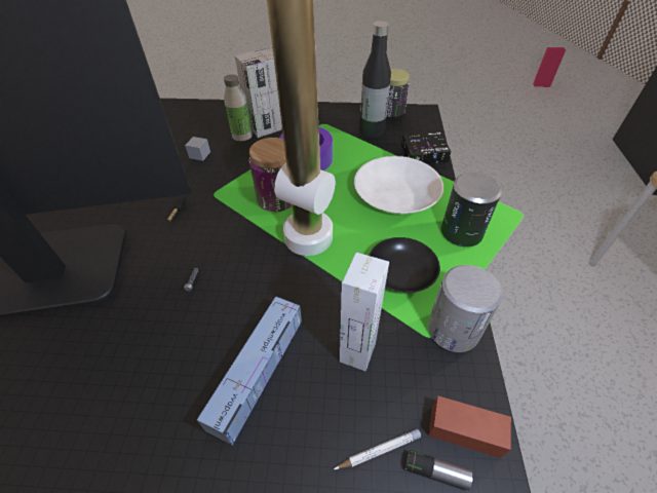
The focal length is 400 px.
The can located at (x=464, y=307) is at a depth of 478 mm.
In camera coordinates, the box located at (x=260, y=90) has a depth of 844 mm.
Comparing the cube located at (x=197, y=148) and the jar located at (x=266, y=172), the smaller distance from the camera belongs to the jar.
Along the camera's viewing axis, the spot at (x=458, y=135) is 2302 mm out.
